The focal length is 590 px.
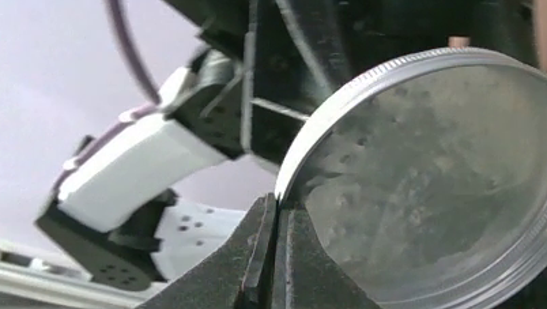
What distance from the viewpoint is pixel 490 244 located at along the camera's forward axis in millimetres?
168

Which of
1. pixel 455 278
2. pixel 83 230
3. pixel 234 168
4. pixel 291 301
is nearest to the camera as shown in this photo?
pixel 291 301

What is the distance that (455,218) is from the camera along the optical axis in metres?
0.163

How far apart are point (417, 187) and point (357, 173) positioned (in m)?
0.019

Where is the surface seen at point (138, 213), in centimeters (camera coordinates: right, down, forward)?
(-11.8, 5.1, 52.7)

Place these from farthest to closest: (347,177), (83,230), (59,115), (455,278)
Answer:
(59,115), (83,230), (455,278), (347,177)

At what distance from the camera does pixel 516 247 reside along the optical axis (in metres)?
0.166

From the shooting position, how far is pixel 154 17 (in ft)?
2.639

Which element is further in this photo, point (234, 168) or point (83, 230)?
point (234, 168)

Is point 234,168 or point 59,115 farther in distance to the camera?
point 59,115

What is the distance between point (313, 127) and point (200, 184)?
0.707 metres

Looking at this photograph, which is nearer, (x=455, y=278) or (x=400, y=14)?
(x=455, y=278)

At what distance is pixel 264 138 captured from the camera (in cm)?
22.8

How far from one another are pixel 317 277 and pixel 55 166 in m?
0.893

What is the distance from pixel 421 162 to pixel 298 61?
84 mm

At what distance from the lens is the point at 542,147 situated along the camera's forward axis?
0.499 feet

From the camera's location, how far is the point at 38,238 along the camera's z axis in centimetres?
94.8

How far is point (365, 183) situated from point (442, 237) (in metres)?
0.032

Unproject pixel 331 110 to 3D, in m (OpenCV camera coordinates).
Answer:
(0.013, -0.010, 0.134)

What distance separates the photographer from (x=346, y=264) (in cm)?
16.3

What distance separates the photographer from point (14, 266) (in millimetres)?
880

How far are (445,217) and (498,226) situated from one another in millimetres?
17

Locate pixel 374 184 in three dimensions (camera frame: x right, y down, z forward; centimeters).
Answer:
(2.7, 0.8, 15.3)
